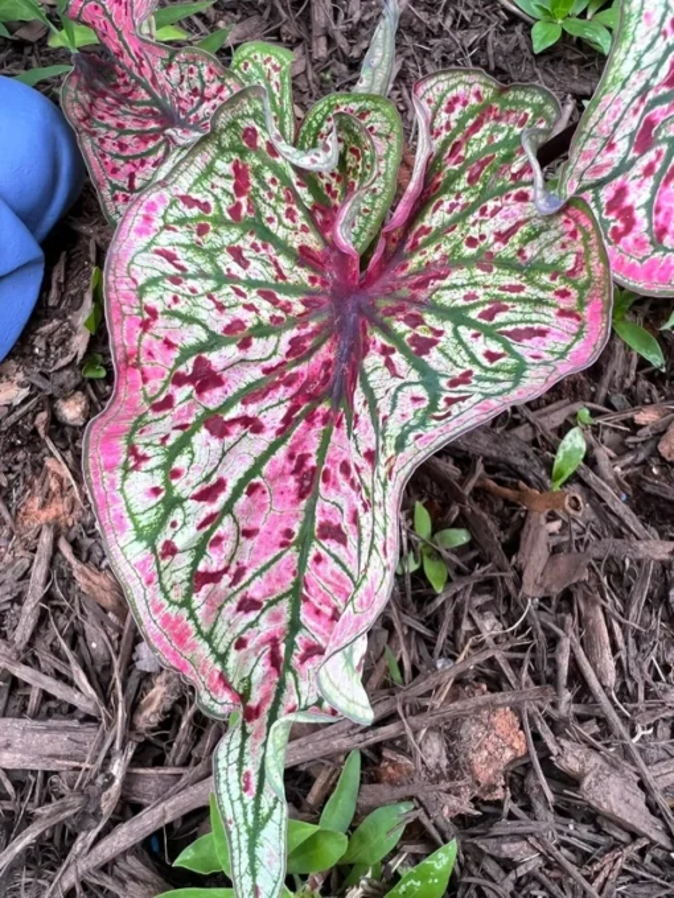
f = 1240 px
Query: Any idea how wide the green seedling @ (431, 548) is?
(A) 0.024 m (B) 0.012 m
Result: (A)
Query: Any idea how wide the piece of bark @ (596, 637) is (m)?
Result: 0.011 m
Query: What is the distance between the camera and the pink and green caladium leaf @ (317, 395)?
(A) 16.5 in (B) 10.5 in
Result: (A)
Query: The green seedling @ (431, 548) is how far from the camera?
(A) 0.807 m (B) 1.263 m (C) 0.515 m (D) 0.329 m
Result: (C)
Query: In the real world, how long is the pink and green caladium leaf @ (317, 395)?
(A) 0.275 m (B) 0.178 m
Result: (A)
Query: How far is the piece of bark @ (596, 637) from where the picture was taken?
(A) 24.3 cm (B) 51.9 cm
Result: (B)
